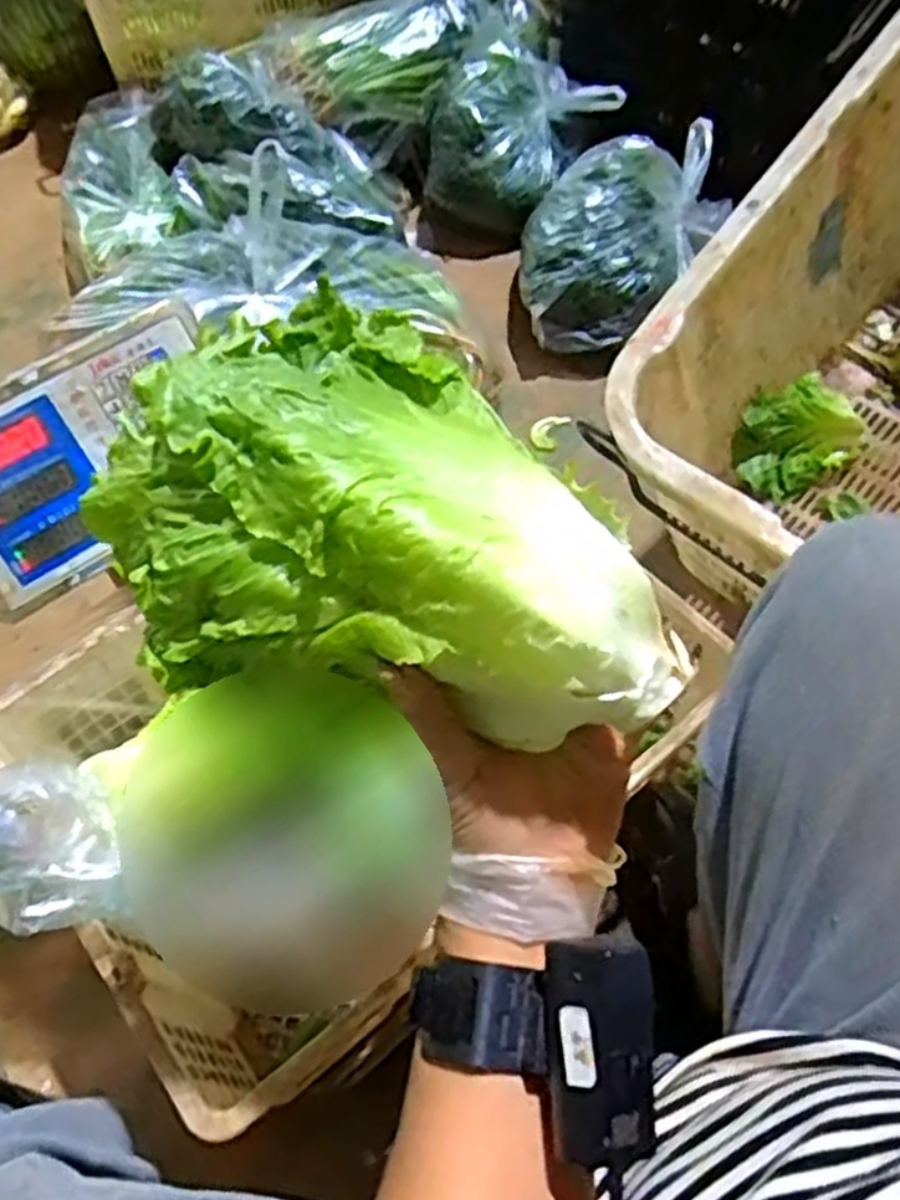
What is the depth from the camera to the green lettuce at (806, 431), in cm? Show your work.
Opposite edges: (734, 472), (852, 406)
Real size across the line of sight ≈ 14.6 cm
Size in the image = sqrt((852 - 734)^2 + (472 - 406)^2) = 135 px
Focal length ≈ 900 px
Distance from the camera = focal length * real size / size in the image = 900 * 14.6 / 135 = 97.3 cm
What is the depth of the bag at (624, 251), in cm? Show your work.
Opposite edges: (712, 122), (533, 334)
Real size across the line of sight ≈ 35.1 cm
Size in the image = sqrt((712 - 533)^2 + (334 - 122)^2) = 277 px
Distance from the camera = focal length * real size / size in the image = 900 * 35.1 / 277 = 114.0 cm
